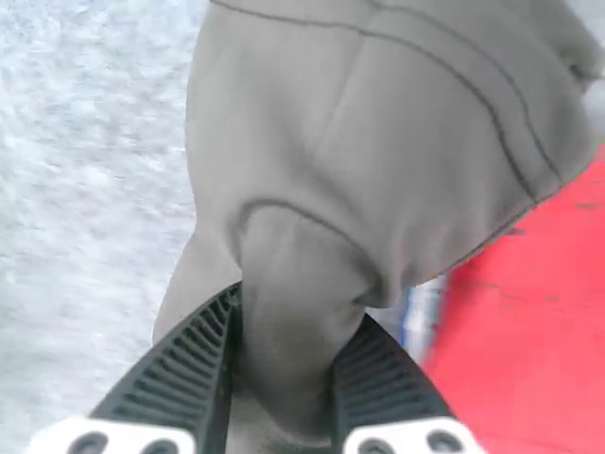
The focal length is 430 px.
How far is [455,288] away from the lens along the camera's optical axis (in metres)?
0.220

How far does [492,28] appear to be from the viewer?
84 millimetres

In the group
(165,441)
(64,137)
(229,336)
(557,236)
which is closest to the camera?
(165,441)

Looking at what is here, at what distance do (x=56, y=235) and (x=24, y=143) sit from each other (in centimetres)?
5.6

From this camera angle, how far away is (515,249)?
20.6 centimetres

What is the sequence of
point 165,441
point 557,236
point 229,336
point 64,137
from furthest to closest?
point 64,137 → point 557,236 → point 229,336 → point 165,441

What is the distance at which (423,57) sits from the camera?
0.085 metres

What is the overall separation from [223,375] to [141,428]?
2.6 cm

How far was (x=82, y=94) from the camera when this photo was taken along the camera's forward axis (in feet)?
0.803

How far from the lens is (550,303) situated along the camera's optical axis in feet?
0.706

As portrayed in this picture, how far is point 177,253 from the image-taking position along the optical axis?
0.263 metres

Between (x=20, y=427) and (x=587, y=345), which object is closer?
(x=587, y=345)

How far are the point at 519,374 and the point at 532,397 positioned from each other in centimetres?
1.4

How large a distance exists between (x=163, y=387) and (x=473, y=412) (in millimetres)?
174

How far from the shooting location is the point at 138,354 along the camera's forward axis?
10.65 inches

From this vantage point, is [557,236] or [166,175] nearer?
[557,236]

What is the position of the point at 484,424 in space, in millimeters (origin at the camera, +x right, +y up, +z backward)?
(85, -96, -210)

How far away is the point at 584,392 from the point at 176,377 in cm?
21.5

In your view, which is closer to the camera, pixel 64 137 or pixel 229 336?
pixel 229 336

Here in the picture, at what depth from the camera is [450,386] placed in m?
0.208

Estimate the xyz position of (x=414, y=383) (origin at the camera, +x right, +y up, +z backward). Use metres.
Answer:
(0.022, -0.033, -0.091)

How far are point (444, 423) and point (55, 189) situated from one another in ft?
0.835

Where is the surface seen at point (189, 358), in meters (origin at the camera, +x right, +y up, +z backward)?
(-0.027, -0.029, -0.094)
